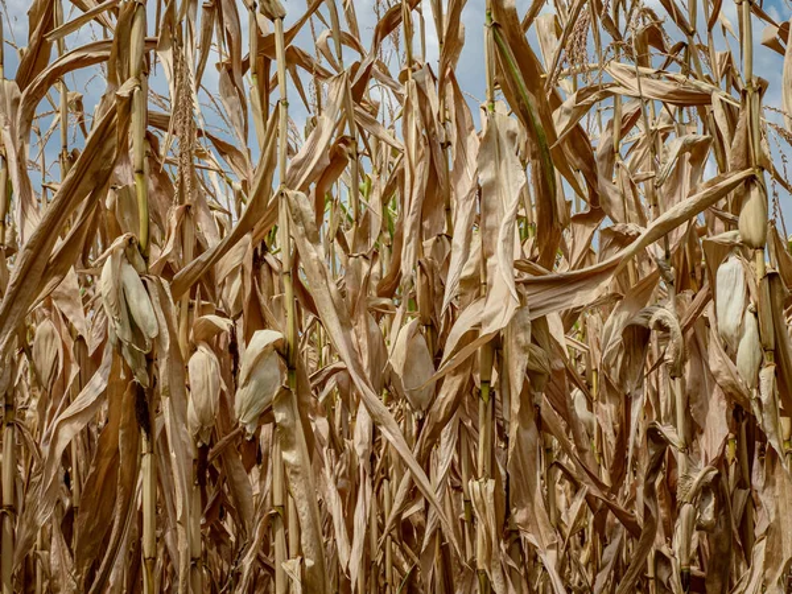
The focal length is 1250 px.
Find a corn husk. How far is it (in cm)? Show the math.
Location: (203, 394)
Edge pixels: (201, 444), (205, 345)
Apparent span = sqrt((205 - 201)^2 + (444 - 345)^2) = 99 px
Actual span ≈ 20.7 cm
Distance from the camera = focal length * actual span / apparent span = 1250 * 20.7 / 99 = 261.4 cm
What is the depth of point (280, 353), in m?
2.395
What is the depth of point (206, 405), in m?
2.613
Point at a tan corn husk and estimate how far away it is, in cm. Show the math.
Location: (259, 378)
Edge pixels: (246, 429), (271, 330)
Apparent span = sqrt((271 - 246)^2 + (429 - 330)^2) = 102 px
Actual span ≈ 19.3 cm
Distance from the camera = focal length * actual span / apparent span = 1250 * 19.3 / 102 = 236.5 cm
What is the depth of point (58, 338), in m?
3.020
